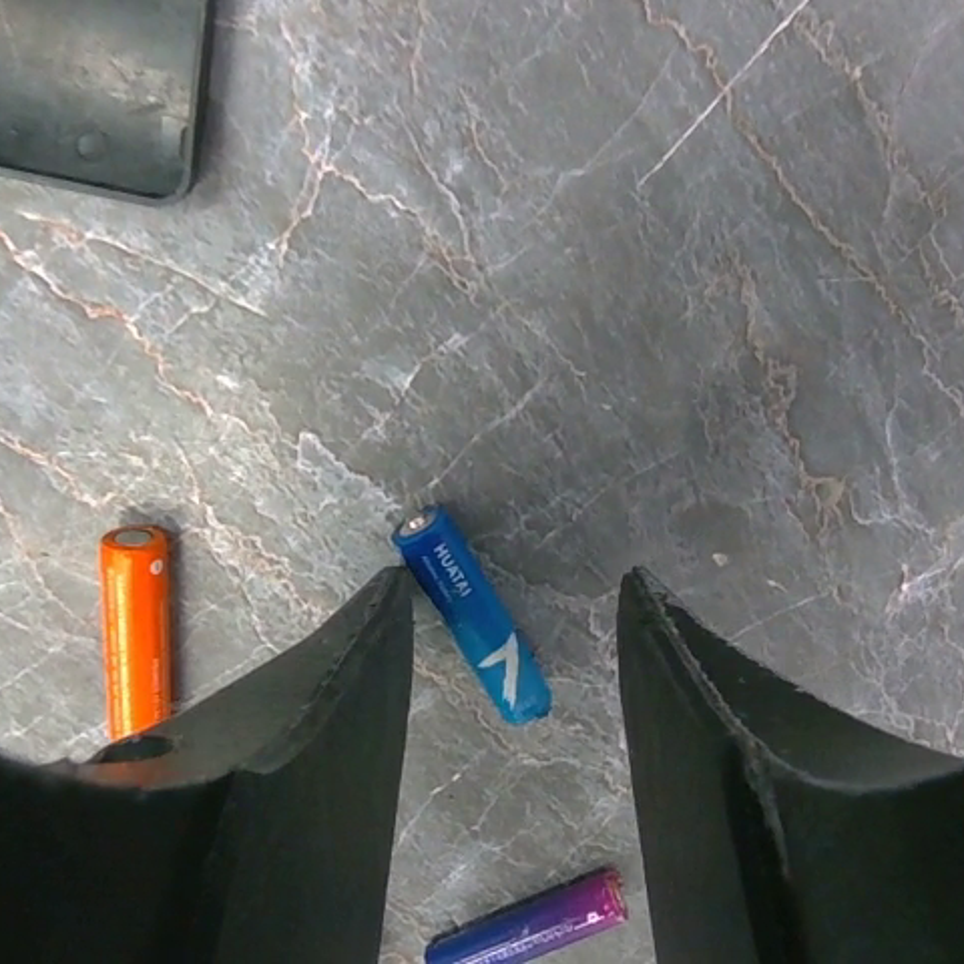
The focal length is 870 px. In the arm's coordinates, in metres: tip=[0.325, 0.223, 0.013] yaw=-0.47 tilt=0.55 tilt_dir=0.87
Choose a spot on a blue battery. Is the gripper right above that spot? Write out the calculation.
Blue battery: pixel (430, 543)
Going straight down, the gripper lands at: (510, 568)
Offset right in the image ~ -0.014 m
Offset up in the image ~ 0.008 m
Image right, in the arm's axes = (cos(yaw), sin(yaw)) = (cos(-0.47), sin(-0.47)) = (0.892, -0.453)
Image up, in the arm's axes = (-sin(yaw), cos(yaw)) = (0.453, 0.892)
Move = offset right * image right + offset up * image up = -0.014 * (0.892, -0.453) + 0.008 * (0.453, 0.892) = (-0.009, 0.013) m
Target = tip + move = (0.325, 0.223) + (-0.009, 0.013) = (0.316, 0.236) m
Length of the move = sqrt((-0.009)**2 + 0.013**2) = 0.016 m
Lined up (within 0.02 m)? 0.016 < 0.02, so yes
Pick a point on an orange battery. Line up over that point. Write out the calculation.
Orange battery: pixel (135, 553)
Going straight down, the gripper lands at: (510, 568)
Offset right in the image ~ -0.061 m
Offset up in the image ~ 0.009 m
Image right, in the arm's axes = (cos(yaw), sin(yaw)) = (cos(-0.47), sin(-0.47)) = (0.892, -0.453)
Image up, in the arm's axes = (-sin(yaw), cos(yaw)) = (0.453, 0.892)
Move = offset right * image right + offset up * image up = -0.061 * (0.892, -0.453) + 0.009 * (0.453, 0.892) = (-0.050, 0.036) m
Target = tip + move = (0.325, 0.223) + (-0.050, 0.036) = (0.275, 0.259) m
Length of the move = sqrt((-0.050)**2 + 0.036**2) = 0.062 m
Lined up to begin with (within 0.02 m)? 0.062 >= 0.02, so no
